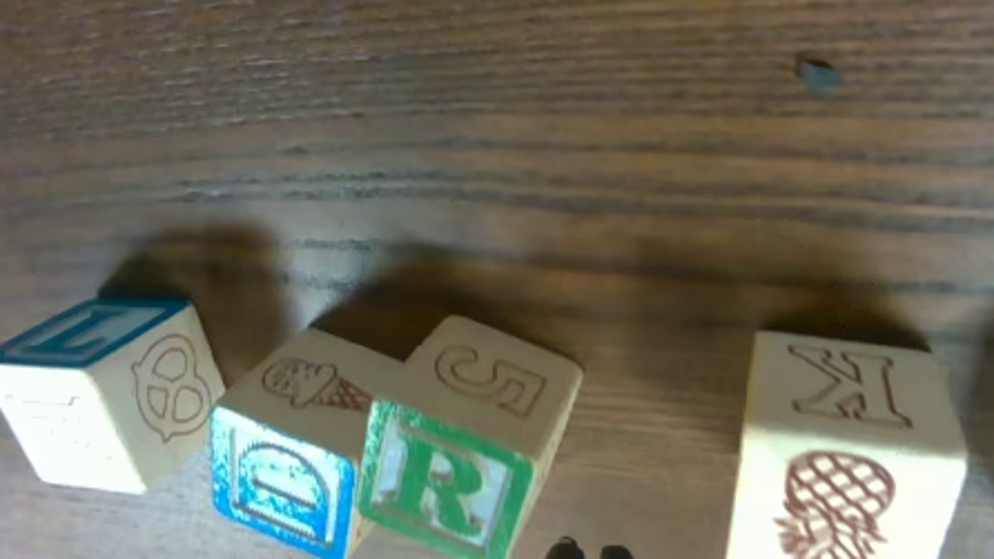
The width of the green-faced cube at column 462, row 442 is 3 cm.
